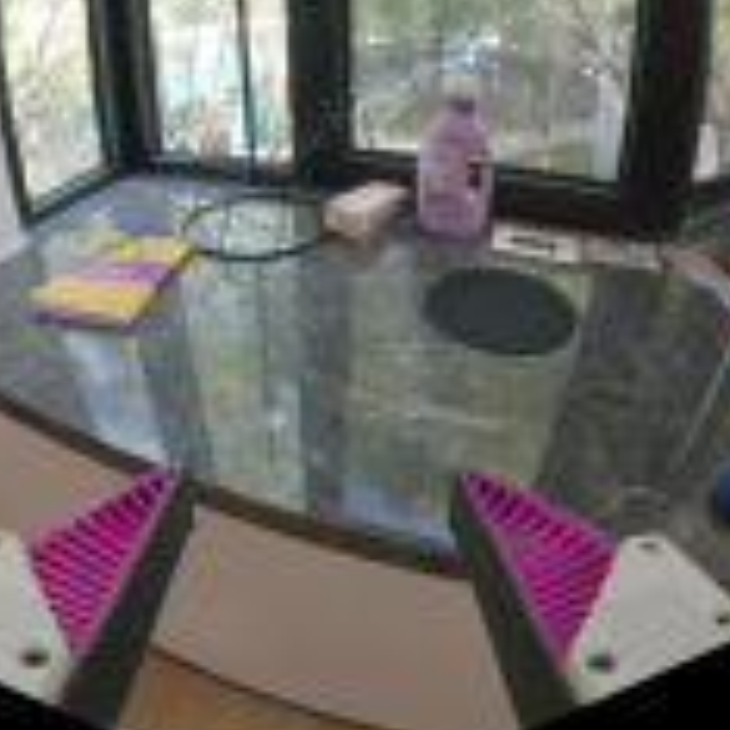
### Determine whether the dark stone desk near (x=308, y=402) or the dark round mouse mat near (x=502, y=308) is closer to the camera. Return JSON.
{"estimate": "dark stone desk"}

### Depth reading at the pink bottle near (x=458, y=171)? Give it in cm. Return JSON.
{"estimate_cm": 84}

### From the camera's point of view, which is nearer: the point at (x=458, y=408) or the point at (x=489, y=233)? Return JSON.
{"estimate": "point at (x=458, y=408)"}

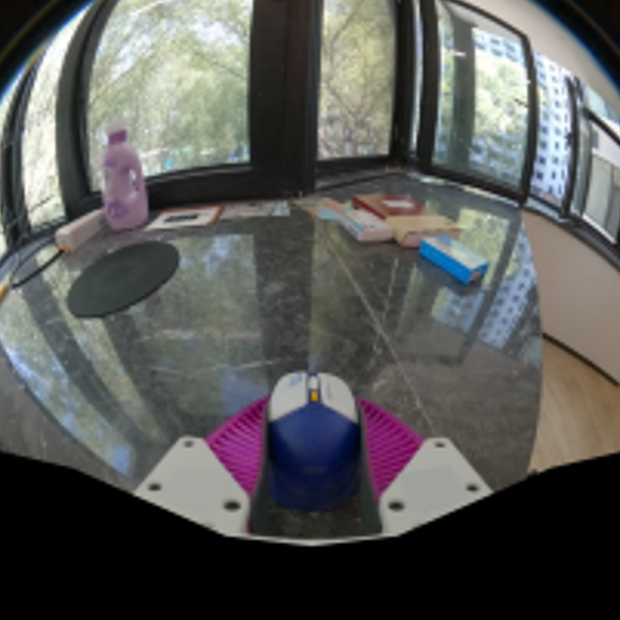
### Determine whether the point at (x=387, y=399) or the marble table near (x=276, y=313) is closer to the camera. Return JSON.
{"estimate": "point at (x=387, y=399)"}

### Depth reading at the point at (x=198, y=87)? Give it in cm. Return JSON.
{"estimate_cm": 43}

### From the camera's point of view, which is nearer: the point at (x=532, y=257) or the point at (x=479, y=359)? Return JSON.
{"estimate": "point at (x=479, y=359)"}

